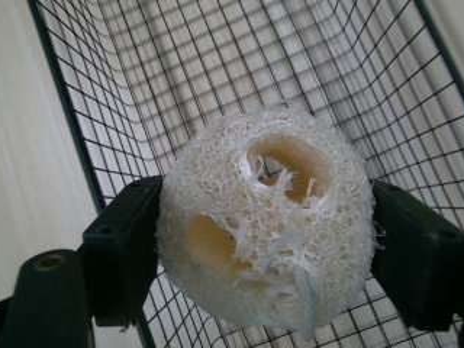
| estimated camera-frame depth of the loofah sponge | 7.1 centimetres |
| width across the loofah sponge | 5.4 centimetres |
